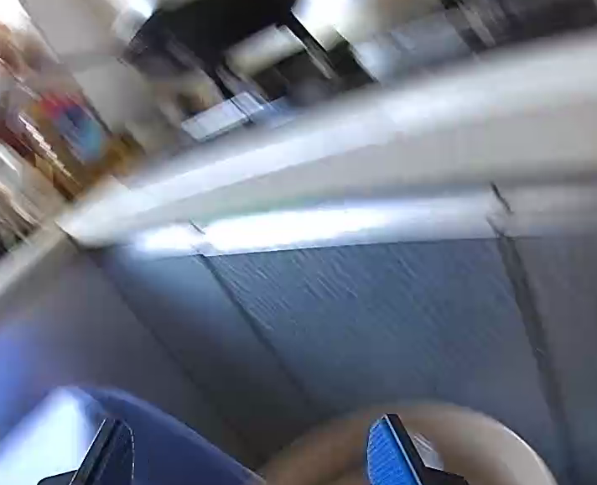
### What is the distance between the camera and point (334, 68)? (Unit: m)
The camera is 0.454 m from point (334, 68).

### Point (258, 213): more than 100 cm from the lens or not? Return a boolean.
False

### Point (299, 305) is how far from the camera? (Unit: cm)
It's about 51.7 cm away.

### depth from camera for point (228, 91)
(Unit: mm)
682 mm, roughly.

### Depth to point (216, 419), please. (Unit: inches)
Around 39.0 in.

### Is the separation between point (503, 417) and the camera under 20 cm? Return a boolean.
False

